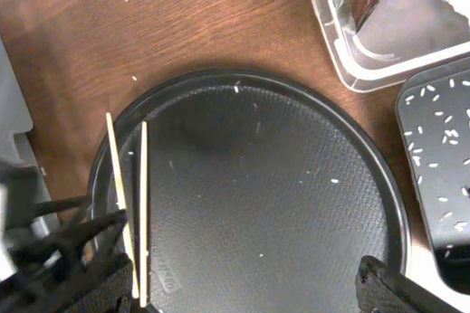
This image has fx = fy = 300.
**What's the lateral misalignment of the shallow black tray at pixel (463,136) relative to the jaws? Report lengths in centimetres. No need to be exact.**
Maybe 19 cm right.

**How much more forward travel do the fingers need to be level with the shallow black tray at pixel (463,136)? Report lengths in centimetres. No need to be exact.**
It's 17 cm.

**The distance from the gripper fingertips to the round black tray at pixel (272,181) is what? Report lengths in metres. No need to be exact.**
It's 0.22 m.

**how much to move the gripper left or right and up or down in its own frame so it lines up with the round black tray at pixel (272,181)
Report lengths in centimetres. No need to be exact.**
Move the gripper 3 cm right and 8 cm down.

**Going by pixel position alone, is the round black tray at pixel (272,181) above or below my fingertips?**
The round black tray at pixel (272,181) appears above the fingertips in the image.

